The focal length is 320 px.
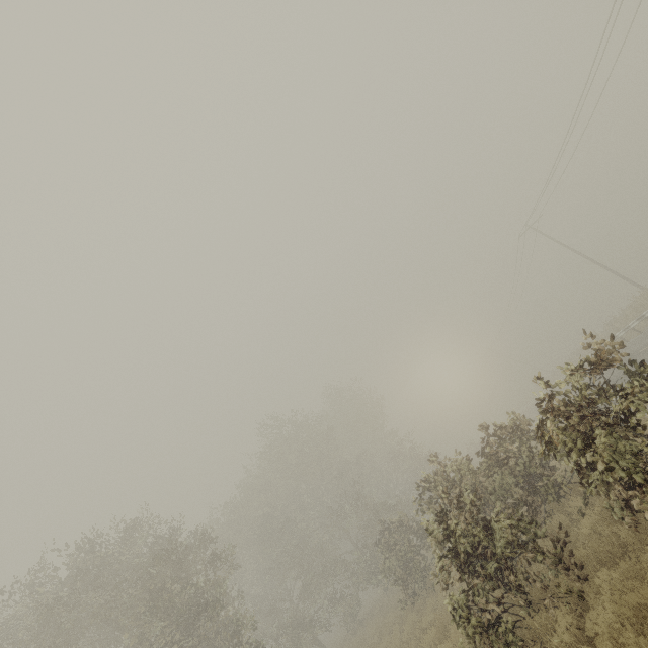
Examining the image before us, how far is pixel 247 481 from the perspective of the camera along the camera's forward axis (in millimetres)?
31641

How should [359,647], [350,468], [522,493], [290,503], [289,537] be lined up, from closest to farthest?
[522,493]
[359,647]
[289,537]
[290,503]
[350,468]

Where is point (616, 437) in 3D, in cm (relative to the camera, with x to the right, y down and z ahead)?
(469, 183, 520)

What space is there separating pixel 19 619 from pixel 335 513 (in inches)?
715

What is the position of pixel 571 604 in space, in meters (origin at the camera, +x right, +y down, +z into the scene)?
(4.60, 5.22, 6.02)

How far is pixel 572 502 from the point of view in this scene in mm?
8750

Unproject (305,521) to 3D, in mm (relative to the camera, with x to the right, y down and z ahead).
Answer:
(-1572, 16610, 27188)

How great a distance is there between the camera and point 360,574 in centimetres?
2373

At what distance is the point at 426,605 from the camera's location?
13633mm

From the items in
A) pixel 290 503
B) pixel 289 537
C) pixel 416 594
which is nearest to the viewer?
pixel 416 594

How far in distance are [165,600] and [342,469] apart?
21.5m

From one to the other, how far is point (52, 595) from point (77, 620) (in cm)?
313

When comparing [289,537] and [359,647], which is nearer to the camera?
[359,647]

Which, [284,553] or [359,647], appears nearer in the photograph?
[359,647]

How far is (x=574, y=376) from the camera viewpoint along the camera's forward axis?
570 cm

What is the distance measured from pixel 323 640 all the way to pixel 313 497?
1003 inches

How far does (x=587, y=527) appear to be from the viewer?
725 centimetres

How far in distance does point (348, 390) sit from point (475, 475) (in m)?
28.7

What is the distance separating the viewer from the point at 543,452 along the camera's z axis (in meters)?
5.98

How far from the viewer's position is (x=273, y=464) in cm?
2797

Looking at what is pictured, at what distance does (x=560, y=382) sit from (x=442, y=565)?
472cm

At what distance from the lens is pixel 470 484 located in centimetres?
1022

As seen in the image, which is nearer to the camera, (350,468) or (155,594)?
(155,594)
